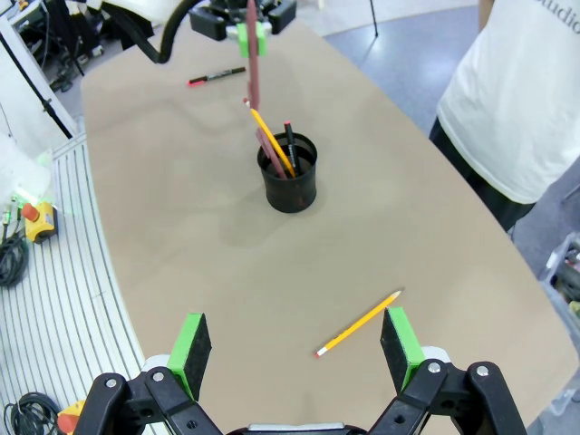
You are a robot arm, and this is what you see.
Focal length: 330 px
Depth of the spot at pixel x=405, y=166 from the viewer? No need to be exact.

543 millimeters.

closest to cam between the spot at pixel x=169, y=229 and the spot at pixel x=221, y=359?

The spot at pixel x=221, y=359.

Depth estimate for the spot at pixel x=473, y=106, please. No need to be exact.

589 millimeters.

